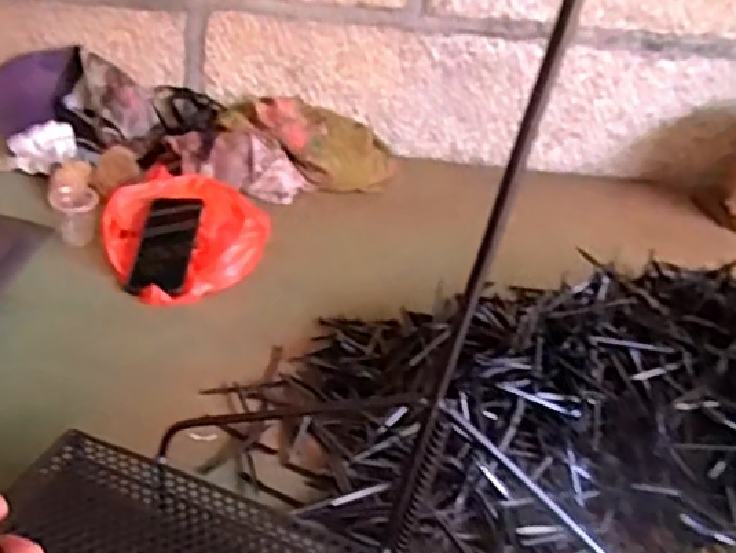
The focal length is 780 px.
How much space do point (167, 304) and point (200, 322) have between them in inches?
2.02

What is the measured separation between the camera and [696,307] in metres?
0.922

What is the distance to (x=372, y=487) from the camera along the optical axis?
0.738 m

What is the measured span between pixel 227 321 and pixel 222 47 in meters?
0.529

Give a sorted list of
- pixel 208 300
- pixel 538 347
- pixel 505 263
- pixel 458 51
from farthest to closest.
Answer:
pixel 458 51, pixel 505 263, pixel 208 300, pixel 538 347

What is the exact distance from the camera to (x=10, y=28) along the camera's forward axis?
120.1cm

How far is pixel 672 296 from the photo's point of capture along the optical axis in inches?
36.82

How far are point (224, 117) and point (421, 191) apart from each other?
1.061ft

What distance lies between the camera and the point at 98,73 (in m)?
1.229

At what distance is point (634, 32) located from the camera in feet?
4.279

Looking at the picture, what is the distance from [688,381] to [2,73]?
3.506 feet

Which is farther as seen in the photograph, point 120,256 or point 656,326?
point 120,256

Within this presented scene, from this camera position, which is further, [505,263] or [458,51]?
[458,51]

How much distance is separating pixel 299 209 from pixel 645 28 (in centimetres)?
56.5

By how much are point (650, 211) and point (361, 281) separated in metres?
0.546

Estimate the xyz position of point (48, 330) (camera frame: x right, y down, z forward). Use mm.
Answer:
(-373, 62, 870)

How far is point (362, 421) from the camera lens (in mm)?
809

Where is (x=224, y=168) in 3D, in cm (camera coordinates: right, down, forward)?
(-21.2, -15.0, 115.1)

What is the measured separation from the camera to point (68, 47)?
1.228 metres

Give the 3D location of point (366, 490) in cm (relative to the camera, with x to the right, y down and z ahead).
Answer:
(-0.2, 20.5, 73.2)

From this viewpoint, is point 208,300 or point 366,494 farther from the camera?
point 208,300

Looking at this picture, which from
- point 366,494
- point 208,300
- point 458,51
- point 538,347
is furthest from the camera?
point 458,51

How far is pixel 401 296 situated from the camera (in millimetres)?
1022
